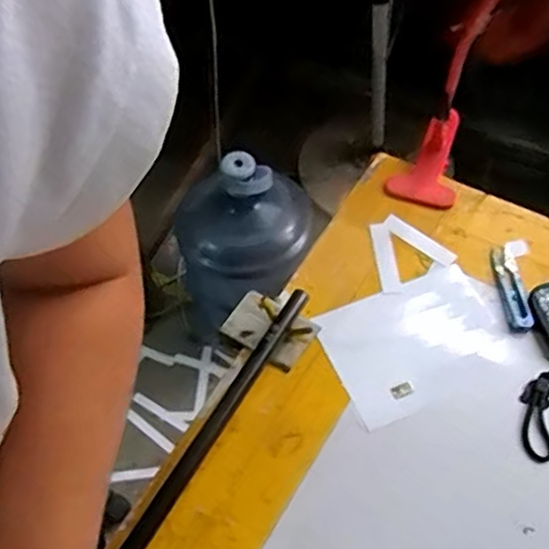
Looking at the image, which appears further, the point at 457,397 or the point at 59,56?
the point at 457,397

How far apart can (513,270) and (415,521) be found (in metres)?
0.28

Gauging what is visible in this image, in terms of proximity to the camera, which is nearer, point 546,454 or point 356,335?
point 546,454

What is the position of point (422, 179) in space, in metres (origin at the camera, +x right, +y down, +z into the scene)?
(0.159, -0.099, 0.709)

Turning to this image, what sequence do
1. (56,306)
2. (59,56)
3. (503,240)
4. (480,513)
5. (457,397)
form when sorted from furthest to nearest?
(503,240) > (457,397) > (480,513) > (56,306) > (59,56)

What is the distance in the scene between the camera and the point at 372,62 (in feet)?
5.01

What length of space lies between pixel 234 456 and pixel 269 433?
36 mm

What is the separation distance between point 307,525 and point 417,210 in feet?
1.16

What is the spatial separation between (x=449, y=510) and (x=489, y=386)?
0.399ft

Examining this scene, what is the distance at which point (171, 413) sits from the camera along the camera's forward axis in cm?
128.9

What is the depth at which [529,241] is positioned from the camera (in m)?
0.66

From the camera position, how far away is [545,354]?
1.911 feet

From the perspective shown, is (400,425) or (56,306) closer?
(56,306)

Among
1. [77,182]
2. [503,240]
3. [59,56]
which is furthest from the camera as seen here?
[503,240]

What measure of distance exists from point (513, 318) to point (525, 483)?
0.529 feet

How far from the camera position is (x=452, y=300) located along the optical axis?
0.63m

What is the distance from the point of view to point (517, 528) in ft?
1.61

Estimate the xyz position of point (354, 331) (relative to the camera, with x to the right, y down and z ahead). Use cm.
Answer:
(7.6, 5.6, 60.4)

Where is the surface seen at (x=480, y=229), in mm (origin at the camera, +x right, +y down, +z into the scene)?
(213, -44, 676)

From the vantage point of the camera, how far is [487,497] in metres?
0.51

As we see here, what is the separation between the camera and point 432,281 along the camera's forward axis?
641mm

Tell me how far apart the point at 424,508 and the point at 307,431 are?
0.12 m

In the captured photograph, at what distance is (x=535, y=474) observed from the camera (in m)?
0.52
